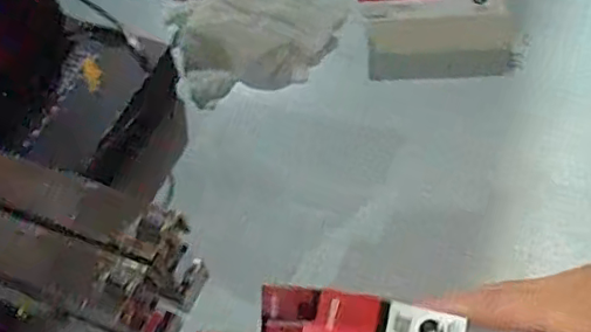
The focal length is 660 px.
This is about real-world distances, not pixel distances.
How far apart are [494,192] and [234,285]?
0.182 meters

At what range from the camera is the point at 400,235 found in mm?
427

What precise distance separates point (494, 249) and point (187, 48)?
26.3 cm

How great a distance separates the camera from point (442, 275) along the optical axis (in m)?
0.415

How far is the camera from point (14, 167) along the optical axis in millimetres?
421

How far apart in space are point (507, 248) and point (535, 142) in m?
0.090

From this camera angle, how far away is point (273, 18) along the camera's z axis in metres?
0.507

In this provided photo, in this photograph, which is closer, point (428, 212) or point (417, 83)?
point (428, 212)

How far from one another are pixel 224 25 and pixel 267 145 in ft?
0.344

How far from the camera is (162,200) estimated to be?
44.4cm

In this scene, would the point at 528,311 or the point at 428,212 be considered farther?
the point at 428,212

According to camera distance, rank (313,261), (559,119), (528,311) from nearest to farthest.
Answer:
(528,311), (313,261), (559,119)

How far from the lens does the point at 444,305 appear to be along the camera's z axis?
0.294m

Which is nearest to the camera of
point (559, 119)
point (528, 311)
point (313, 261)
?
point (528, 311)

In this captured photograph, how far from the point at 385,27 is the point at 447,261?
0.183m

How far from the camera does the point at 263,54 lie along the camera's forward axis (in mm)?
498

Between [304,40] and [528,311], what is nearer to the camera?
[528,311]

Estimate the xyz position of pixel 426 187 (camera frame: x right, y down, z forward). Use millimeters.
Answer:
(87, 14, 442)

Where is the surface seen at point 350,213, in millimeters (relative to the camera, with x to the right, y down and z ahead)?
(36, 31, 434)

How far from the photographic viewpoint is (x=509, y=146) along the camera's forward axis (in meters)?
0.462

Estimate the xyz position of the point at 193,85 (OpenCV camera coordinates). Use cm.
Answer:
(-7.5, -5.9, 49.1)

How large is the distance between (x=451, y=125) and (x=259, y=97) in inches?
5.54

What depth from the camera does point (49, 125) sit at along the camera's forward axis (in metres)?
0.436
